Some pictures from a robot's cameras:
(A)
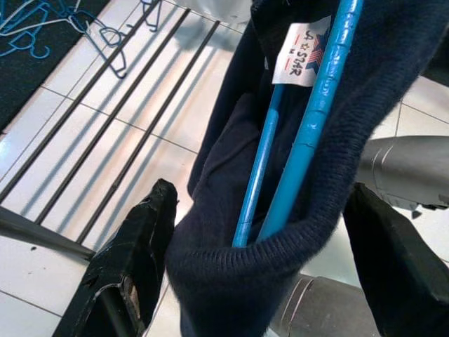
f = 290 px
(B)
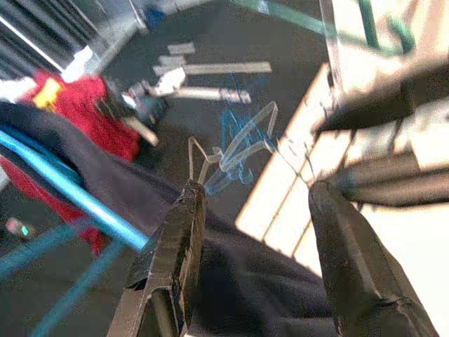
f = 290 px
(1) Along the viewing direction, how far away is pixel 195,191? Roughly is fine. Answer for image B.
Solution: about 4 inches
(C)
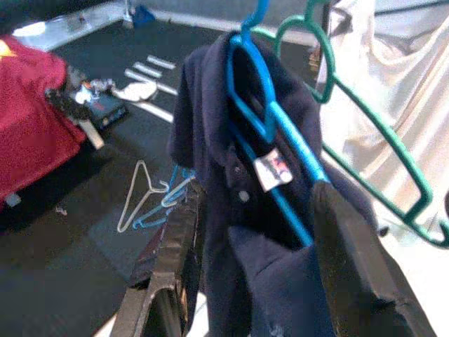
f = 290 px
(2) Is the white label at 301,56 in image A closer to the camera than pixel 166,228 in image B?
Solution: nope
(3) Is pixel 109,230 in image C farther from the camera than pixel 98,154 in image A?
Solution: yep
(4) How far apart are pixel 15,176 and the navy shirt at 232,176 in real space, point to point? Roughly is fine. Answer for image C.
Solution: about 41 inches
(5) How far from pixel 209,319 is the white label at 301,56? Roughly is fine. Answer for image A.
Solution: about 4 inches
